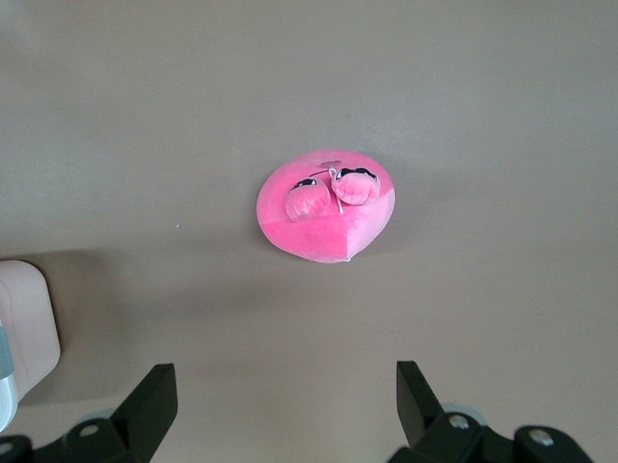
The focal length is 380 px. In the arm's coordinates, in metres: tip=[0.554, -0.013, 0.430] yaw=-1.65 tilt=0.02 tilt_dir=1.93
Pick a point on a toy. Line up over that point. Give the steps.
Toy: pixel (323, 205)
Spot straight below the gripper: (305, 248)
Gap right in the image: about 0.022 m
Gap up in the image: about 0.058 m
Image right, in the arm's axes = (cos(yaw), sin(yaw)) = (cos(-1.65), sin(-1.65)) = (-0.079, -0.997)
Image up, in the arm's axes = (-sin(yaw), cos(yaw)) = (0.997, -0.079)
Move = gap right * image right + gap up * image up = 0.022 * (-0.079, -0.997) + 0.058 * (0.997, -0.079) = (0.056, -0.027) m
New position = tip + move = (0.554, -0.013) + (0.056, -0.027) = (0.610, -0.040) m
Distance to move = sqrt(0.056^2 + (-0.027)^2) = 0.062 m
Lined up already (within 0.02 m)? 0.062 >= 0.02, so no
